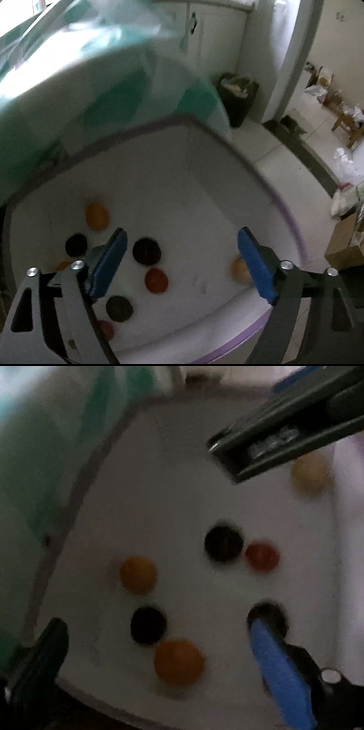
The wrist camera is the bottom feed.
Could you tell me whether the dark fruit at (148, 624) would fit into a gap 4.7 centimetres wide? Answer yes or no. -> yes
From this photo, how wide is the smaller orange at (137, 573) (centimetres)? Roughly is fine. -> Best guess: 4 centimetres.
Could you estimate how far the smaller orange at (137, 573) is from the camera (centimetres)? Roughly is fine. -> About 28 centimetres.
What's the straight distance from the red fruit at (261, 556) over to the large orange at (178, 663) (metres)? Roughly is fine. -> About 0.13 metres apart.
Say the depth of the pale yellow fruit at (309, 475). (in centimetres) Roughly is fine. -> 29 centimetres from the camera.
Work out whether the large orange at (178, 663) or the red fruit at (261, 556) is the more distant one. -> The red fruit is further away.
